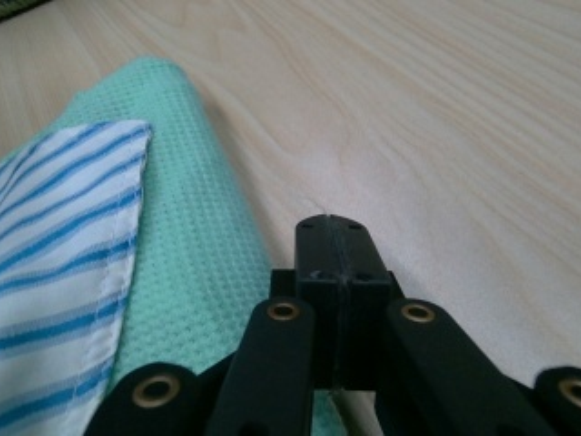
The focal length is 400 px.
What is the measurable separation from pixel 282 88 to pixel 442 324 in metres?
0.13

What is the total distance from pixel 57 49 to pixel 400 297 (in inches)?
8.96

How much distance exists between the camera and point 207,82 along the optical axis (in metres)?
0.18

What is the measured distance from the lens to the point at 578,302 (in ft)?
0.34

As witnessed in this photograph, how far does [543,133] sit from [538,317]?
0.219 ft

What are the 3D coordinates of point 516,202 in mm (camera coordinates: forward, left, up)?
(123, -70, 5)

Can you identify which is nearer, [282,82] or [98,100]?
[98,100]

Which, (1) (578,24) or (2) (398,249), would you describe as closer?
(2) (398,249)

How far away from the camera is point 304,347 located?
60mm

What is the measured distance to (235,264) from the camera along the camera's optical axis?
98mm

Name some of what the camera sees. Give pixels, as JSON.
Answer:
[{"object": "striped cloth", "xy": [13, 246]}, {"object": "green cloth", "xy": [177, 209]}]

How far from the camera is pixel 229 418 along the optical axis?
0.156 ft

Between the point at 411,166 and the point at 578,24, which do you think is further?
the point at 578,24

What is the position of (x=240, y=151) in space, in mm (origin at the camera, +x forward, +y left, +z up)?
(151, 19, 25)

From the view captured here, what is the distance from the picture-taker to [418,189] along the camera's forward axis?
13.1 cm

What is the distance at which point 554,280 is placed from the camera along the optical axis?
4.27 inches

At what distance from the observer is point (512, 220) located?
0.392ft
